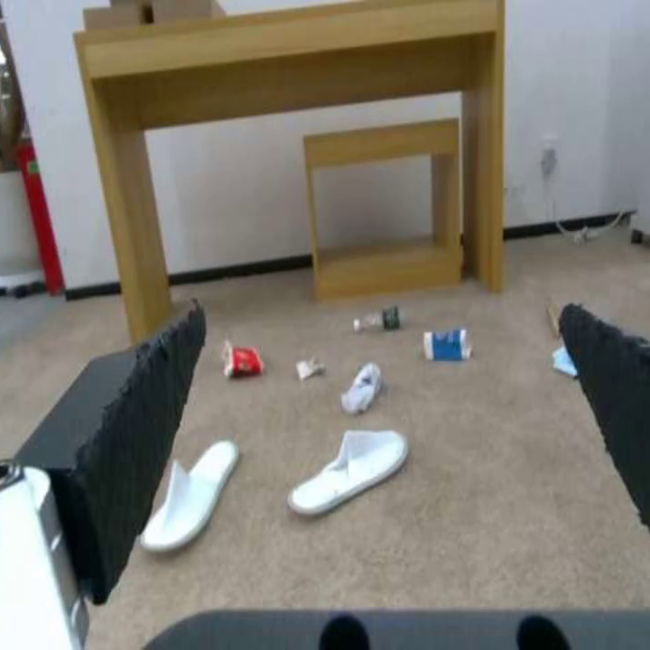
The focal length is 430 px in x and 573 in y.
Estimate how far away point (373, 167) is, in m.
2.052
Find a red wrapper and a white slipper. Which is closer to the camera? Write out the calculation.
Red wrapper: at (242, 362), depth ≈ 123.3 cm
White slipper: at (371, 457), depth ≈ 84.3 cm
Depths: 84.3 < 123.3
Closer: white slipper
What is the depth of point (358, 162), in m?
1.606
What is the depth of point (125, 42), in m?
1.330
